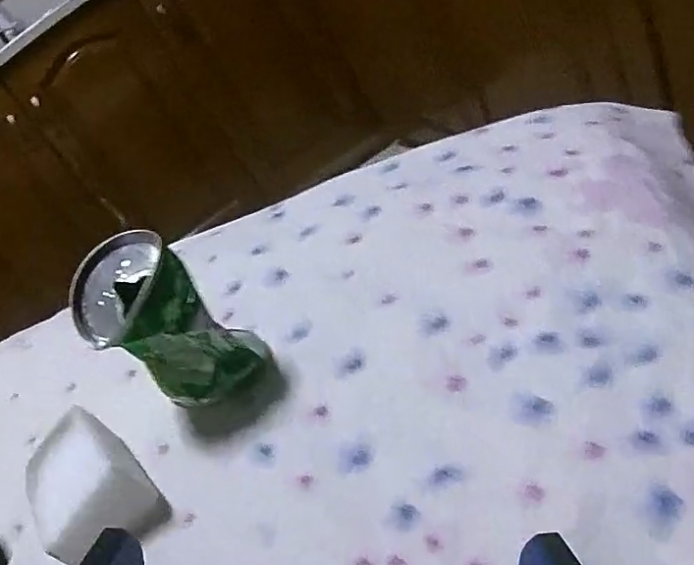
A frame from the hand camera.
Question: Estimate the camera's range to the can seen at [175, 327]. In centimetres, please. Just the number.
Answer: 23.0

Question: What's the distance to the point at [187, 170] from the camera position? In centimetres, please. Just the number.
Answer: 140.7

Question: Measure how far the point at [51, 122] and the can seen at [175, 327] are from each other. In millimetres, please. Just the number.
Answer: 1237

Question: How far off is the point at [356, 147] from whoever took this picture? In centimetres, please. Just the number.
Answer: 156.2

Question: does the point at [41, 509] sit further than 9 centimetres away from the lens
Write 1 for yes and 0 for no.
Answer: 1

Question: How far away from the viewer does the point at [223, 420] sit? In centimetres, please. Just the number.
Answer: 26.0

